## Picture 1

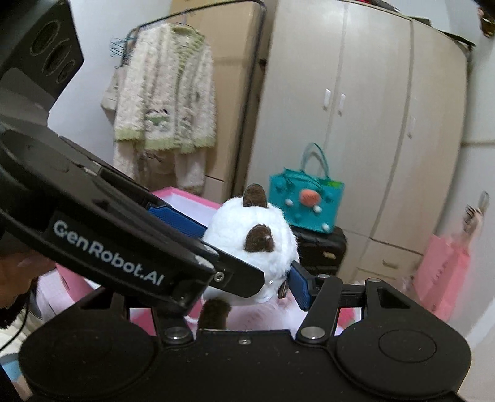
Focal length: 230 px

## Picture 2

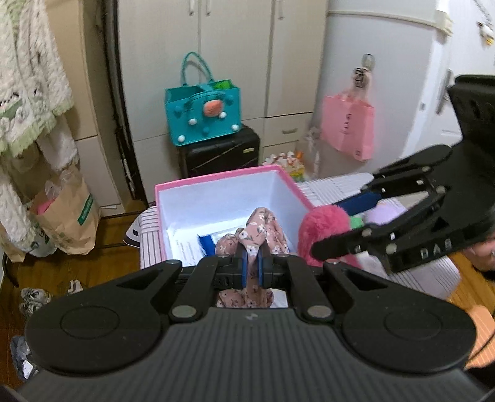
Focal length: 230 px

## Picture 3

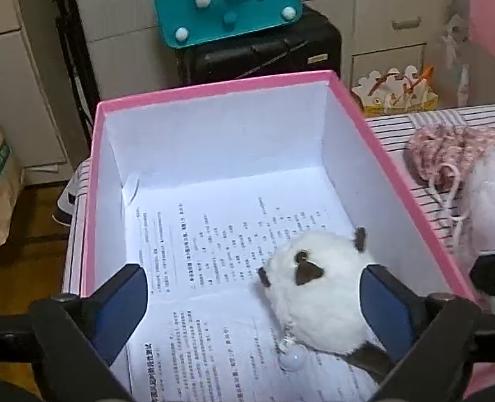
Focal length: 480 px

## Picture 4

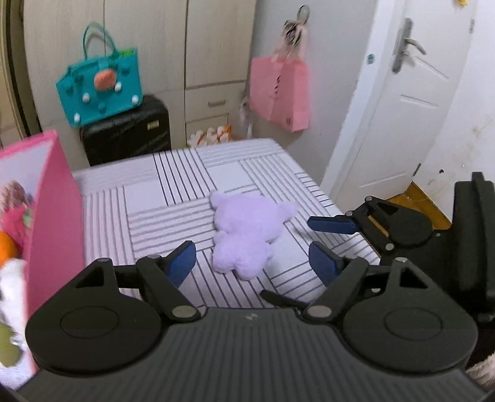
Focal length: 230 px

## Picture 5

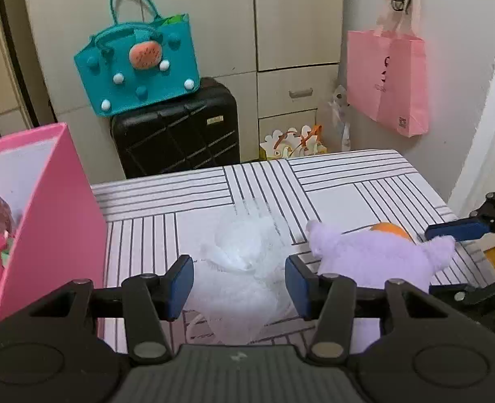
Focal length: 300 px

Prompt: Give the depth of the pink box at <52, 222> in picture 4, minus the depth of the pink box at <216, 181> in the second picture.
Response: -214 millimeters

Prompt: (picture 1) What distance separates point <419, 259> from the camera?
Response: 977 millimeters

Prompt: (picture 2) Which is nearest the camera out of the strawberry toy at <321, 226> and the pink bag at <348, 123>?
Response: the strawberry toy

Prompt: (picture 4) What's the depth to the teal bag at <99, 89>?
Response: 589 millimeters

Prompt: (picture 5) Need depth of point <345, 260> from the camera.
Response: 179 millimeters

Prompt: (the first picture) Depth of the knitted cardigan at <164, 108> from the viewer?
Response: 934 millimeters

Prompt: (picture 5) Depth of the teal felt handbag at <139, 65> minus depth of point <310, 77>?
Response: -432 millimeters

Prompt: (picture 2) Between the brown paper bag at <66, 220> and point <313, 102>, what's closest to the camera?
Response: the brown paper bag at <66, 220>

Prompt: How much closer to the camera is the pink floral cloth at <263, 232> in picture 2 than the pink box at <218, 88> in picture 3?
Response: 254 millimeters

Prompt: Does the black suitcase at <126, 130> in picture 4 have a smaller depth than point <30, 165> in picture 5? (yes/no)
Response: no

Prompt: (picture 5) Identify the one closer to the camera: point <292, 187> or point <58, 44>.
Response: point <292, 187>

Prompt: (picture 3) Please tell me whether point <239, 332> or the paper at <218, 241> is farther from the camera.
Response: the paper at <218, 241>

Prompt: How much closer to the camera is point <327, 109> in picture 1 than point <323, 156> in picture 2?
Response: 420 millimeters

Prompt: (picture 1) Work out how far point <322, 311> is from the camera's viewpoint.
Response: 70 millimeters

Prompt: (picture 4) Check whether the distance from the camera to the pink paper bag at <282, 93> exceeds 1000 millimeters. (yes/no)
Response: no

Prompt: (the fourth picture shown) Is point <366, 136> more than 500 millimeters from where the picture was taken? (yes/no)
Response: yes

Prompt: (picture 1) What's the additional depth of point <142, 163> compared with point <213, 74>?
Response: 345 millimeters

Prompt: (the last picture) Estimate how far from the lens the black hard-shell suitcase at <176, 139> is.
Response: 800 millimeters

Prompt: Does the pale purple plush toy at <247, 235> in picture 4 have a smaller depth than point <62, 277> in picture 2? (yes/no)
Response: yes

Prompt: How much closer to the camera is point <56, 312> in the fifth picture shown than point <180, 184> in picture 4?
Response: 244 millimeters

